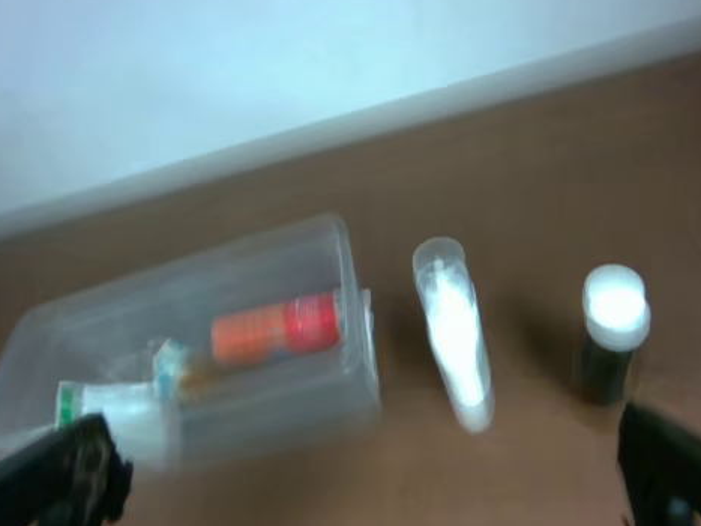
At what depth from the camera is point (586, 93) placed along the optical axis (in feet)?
1.774

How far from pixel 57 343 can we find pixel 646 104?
24.92 inches

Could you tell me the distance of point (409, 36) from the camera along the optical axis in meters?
0.555

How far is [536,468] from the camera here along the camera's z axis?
32.0 centimetres

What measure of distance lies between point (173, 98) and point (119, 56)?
7.7 cm

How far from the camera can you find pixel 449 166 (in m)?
0.537

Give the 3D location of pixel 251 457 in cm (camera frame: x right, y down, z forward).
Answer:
(-8.0, 15.6, 39.0)

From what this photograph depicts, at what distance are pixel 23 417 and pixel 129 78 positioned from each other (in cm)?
41.2

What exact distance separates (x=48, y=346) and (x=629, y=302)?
477 mm

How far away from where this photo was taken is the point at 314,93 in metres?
0.614

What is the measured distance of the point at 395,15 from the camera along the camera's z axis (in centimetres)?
53.8

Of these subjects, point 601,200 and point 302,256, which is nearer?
point 302,256

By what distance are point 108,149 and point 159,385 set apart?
0.424 meters

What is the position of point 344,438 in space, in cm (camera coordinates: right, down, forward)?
(-0.5, 13.5, 37.6)

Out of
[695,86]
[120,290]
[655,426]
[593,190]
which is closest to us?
[655,426]

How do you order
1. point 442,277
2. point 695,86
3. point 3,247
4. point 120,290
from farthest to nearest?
point 3,247, point 695,86, point 120,290, point 442,277

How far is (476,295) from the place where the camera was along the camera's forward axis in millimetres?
420

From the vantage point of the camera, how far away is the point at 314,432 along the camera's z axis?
0.387m

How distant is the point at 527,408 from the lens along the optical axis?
13.64 inches

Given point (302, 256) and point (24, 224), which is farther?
point (24, 224)

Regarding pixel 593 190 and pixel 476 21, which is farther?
pixel 476 21

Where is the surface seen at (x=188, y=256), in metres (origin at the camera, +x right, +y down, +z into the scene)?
(-0.195, -0.008, 0.583)

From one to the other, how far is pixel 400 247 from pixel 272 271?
0.463 ft
